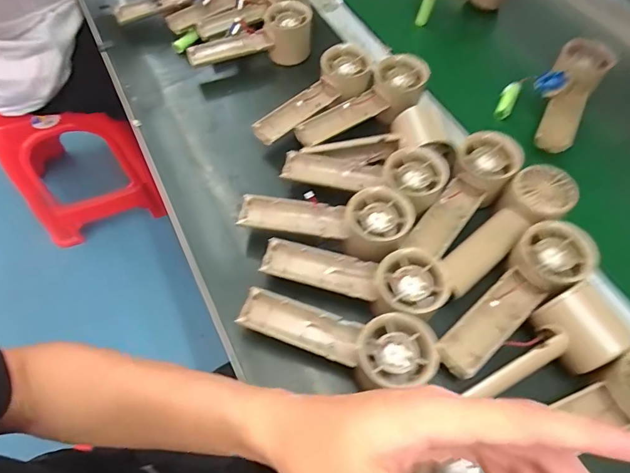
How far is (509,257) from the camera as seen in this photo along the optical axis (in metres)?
0.39

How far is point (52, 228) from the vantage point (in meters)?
1.25

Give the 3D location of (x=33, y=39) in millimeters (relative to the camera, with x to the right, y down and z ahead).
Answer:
(-528, -369, 782)

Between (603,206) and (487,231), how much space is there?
37.2cm

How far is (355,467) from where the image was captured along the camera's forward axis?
6.96 inches

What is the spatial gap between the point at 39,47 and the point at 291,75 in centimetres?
55.7

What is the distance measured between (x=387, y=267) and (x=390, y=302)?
30 millimetres

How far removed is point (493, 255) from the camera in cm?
38.7

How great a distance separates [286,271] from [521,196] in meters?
0.23

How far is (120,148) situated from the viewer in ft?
3.59

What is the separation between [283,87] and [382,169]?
0.22 meters

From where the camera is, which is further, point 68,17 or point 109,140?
point 109,140

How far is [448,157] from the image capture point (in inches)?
17.72

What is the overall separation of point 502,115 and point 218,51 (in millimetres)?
364

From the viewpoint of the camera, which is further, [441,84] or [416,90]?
[441,84]

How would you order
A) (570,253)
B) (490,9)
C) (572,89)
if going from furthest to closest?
(490,9), (572,89), (570,253)

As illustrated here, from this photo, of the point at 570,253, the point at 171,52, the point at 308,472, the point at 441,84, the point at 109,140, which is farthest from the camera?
the point at 109,140

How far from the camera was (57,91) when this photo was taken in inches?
33.00

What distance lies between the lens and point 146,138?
50.4 cm

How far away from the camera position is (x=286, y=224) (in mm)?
419

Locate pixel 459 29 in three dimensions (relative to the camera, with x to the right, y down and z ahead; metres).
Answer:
(0.227, -0.325, 0.673)

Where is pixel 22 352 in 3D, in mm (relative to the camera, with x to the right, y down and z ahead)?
(-217, 85, 310)

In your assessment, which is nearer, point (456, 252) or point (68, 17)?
point (456, 252)
